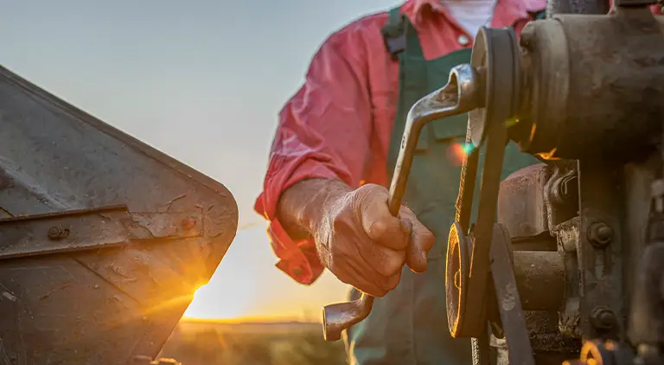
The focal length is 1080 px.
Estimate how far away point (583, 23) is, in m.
1.104
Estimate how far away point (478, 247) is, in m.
1.174
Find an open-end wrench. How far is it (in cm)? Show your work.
Pixel: (413, 126)
Opposite edges: (328, 339), (462, 64)
Apparent span = √((462 − 328)² + (339 − 64)²) = 306 px
Actual span ≈ 33.2 cm
Depth = focal length × actual span ÷ apparent span = 1080 × 33.2 ÷ 306 = 117.2 cm
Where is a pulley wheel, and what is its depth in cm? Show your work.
Pixel: (494, 80)
Opposite edges: (478, 146), (501, 28)
Apparent span = √((501 − 478)² + (146 − 28)²) = 120 px
Actual span ≈ 12.1 cm
Depth = focal length × actual span ÷ apparent span = 1080 × 12.1 ÷ 120 = 108.9 cm
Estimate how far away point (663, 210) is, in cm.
105.9
